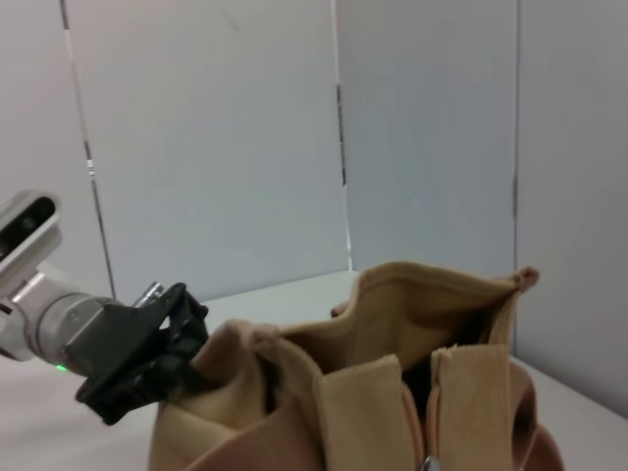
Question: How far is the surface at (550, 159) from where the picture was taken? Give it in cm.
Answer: I'd estimate 64 cm.

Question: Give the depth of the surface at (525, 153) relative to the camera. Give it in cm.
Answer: Roughly 67 cm from the viewpoint.

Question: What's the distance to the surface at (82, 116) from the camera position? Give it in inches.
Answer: Looks like 34 in.

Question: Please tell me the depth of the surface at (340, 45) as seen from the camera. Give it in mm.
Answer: Roughly 980 mm.

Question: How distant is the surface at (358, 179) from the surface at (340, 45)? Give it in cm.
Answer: approx 22 cm

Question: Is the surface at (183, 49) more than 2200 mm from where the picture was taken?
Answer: nope

